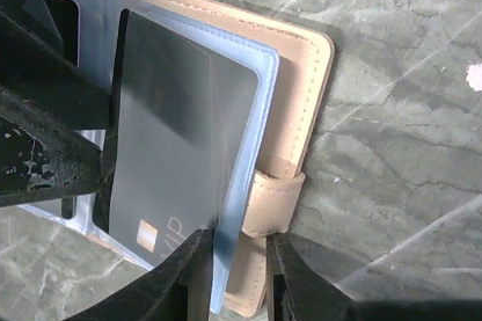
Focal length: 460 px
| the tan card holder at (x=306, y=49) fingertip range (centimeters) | 6.2 |
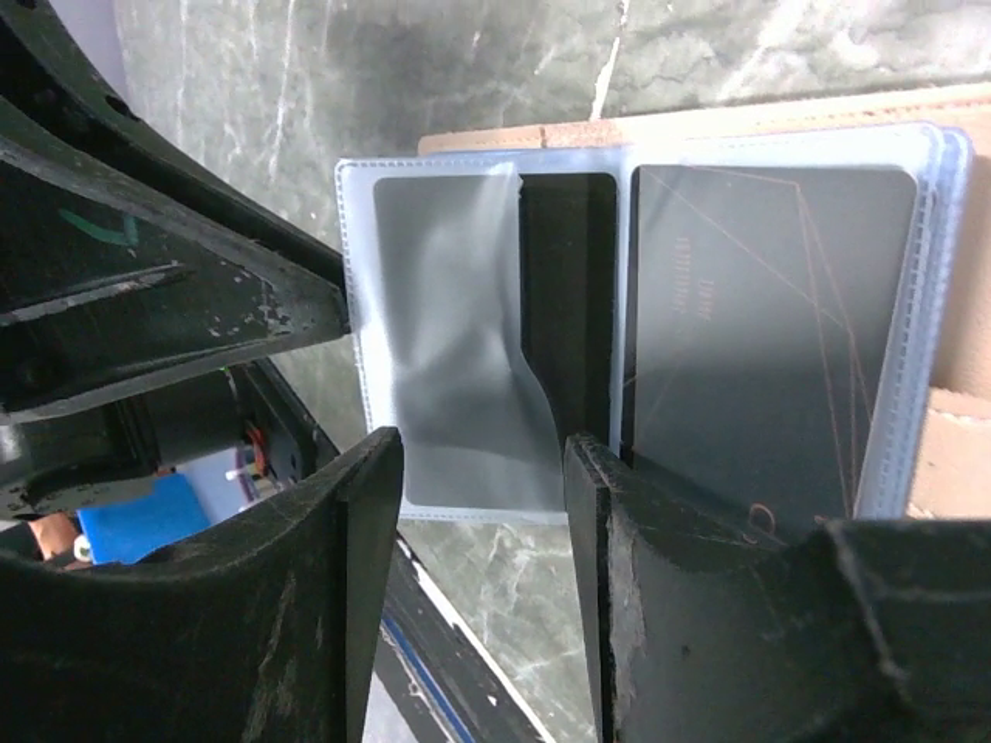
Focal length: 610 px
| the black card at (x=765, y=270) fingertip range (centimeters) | 7.4 |
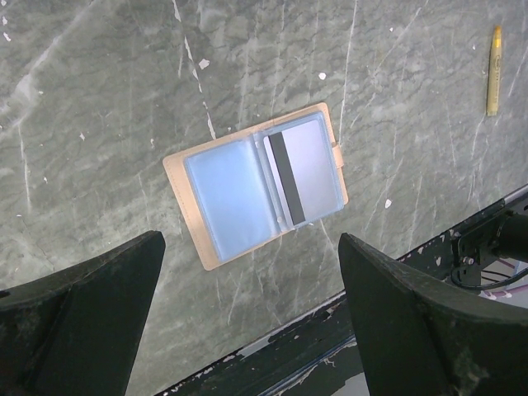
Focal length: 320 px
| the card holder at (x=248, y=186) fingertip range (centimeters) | 13.1 |
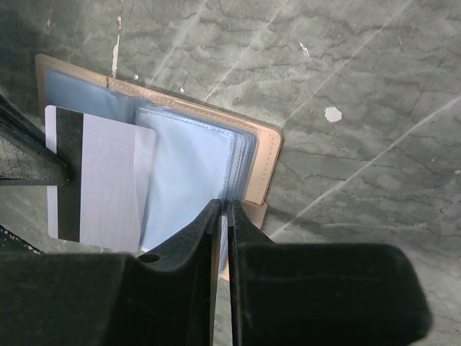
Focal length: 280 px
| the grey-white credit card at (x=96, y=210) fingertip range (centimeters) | 8.1 |
